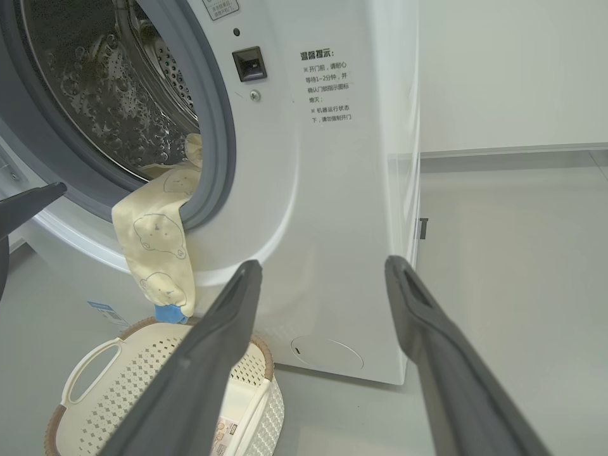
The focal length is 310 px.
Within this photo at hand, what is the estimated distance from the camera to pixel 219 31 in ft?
0.783

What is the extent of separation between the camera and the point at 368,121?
0.221m

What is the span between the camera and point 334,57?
20.5 cm

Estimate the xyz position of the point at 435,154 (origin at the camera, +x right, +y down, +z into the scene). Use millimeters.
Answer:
(384, -214, 907)

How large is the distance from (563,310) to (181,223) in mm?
640

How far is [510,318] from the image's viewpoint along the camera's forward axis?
0.525m

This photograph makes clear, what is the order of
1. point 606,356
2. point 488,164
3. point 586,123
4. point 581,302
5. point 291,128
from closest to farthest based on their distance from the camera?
point 291,128
point 606,356
point 581,302
point 586,123
point 488,164

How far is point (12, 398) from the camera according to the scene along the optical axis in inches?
25.42

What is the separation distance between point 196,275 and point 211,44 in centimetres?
29.4

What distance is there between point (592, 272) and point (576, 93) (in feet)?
1.401

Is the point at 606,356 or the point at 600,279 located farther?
the point at 600,279

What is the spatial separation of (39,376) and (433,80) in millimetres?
1133

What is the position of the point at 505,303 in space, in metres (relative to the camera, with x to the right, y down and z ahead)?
(0.378, 0.141, 0.551)

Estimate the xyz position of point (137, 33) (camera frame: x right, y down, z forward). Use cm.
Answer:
(-31.2, -36.4, 62.5)

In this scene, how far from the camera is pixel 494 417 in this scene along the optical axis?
5.5 centimetres

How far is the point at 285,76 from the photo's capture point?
238 millimetres

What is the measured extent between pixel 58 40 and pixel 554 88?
95.2 cm

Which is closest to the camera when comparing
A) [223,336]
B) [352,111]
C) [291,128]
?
[223,336]

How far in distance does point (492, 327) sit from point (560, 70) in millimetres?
604

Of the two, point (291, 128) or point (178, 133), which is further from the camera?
point (178, 133)

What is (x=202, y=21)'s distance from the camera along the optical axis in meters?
0.239

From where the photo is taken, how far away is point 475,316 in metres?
0.545

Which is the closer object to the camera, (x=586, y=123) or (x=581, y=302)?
(x=581, y=302)
